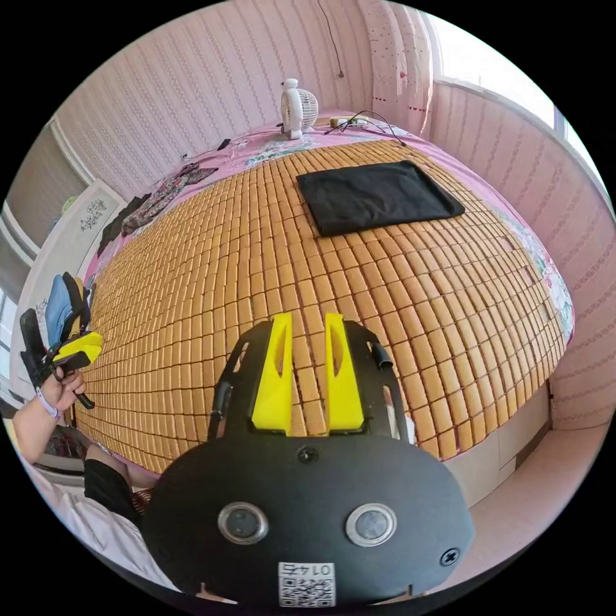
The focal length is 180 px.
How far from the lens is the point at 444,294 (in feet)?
0.644

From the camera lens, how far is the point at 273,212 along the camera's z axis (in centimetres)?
32.2

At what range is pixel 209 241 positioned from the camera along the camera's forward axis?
1.082 ft

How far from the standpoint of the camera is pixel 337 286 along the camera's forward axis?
229mm

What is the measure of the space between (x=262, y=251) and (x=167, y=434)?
13.20 inches

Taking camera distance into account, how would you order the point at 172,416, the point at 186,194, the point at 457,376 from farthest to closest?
the point at 186,194 → the point at 172,416 → the point at 457,376

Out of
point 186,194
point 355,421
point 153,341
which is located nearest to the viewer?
point 355,421

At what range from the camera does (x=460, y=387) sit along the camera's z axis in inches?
5.96

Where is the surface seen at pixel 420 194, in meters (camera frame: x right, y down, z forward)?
(0.228, -0.241, 0.272)

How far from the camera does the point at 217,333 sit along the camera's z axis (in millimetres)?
237

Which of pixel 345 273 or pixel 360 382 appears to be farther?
pixel 345 273

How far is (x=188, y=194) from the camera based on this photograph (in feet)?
1.654

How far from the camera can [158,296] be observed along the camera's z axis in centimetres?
30.8

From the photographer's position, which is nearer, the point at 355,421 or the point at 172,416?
the point at 355,421

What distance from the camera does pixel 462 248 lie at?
0.706ft

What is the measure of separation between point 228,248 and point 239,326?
0.549ft

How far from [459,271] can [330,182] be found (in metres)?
0.301

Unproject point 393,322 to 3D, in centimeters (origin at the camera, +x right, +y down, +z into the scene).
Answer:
(10.1, 1.0, 19.8)

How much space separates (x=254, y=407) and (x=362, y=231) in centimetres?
27.9

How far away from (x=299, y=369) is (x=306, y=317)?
0.064m

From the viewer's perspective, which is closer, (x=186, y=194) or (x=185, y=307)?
(x=185, y=307)

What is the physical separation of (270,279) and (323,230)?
113 millimetres

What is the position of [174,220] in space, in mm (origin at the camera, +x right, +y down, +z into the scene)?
(-427, -299, 433)
